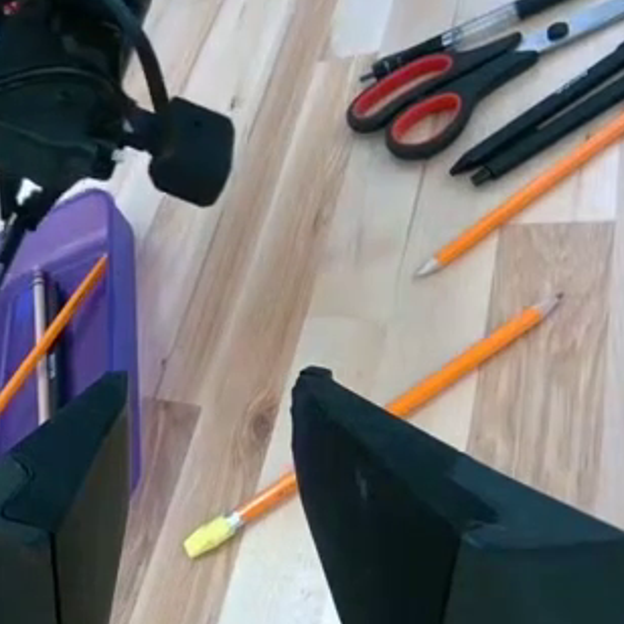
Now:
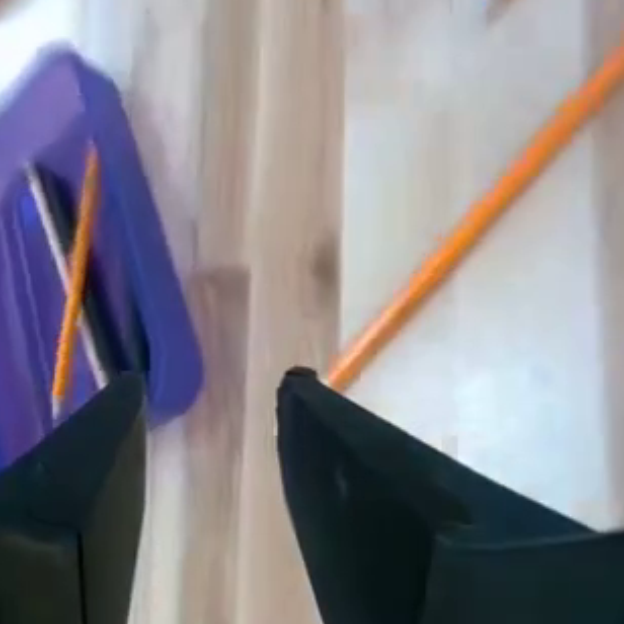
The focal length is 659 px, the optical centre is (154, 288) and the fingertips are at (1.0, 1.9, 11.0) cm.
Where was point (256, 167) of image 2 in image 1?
[229, 329]
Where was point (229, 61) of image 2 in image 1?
[231, 244]
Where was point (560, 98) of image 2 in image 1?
[460, 348]
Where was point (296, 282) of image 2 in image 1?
[236, 428]
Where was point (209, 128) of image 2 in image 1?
[201, 287]
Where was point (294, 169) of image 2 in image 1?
[259, 340]
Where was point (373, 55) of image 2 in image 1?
[339, 276]
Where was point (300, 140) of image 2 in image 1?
[269, 320]
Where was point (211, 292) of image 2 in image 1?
[162, 418]
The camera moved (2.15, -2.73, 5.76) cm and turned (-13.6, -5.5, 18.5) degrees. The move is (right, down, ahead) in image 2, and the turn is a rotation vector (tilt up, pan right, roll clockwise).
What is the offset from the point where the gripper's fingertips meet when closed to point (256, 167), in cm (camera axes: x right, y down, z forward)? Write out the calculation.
Same point in image 1: (229, 329)
Lens distortion: small
With the camera's turn undone = (229, 329) rotated by (13.6, 5.5, -18.5) degrees = (279, 136)
Parallax in y = 136 − 167 = -31 px
Pixels from centre = 136 − 288 = -152 px
Depth = (focal length × move down − pixels from centre × move ahead) ÷ parallax = (659 × (-2.73) − (-152) × 5.76) ÷ (-31) = (-1799.07 − (-875.52)) ÷ (-31) = -923.55 ÷ (-31) = 29.8 cm
Right of the camera = (x − centre x) × depth ÷ focal length = (256 − 154) × 29.8 ÷ 659 = 4.6 cm
Down from the camera = (y − centre y) × depth ÷ focal length = (167 − 288) × 29.8 ÷ 659 = -5.5 cm
Offset = (right, down, depth) − fingertips = (4.6, -5.5, 29.8) − (1.0, 1.9, 11.0) = (3.6, -7.4, 18.8) cm
Between the fingers? no
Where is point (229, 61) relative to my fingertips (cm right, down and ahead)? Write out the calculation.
Same point in image 1: (231, 244)
Lens distortion: small
With the camera's turn undone = (231, 244) rotated by (13.6, 5.5, -18.5) degrees = (255, 47)
Parallax in x = 255 − 229 = 26 px
Pixels from centre = 255 − 154 = 101 px
Depth = (focal length × move right − pixels from centre × move ahead) ÷ parallax = (659 × 2.15 − 101 × 5.76) ÷ 26 = (1416.85 − 581.76) ÷ 26 = 835.09 ÷ 26 = 32.1 cm
Right of the camera = (x − centre x) × depth ÷ focal length = (229 − 154) × 32.1 ÷ 659 = 3.7 cm
Down from the camera = (y − centre y) × depth ÷ focal length = (61 − 288) × 32.1 ÷ 659 = -11.1 cm
Offset = (right, down, depth) − fingertips = (3.7, -11.1, 32.1) − (1.0, 1.9, 11.0) = (2.7, -13.0, 21.1) cm
Between the fingers? no
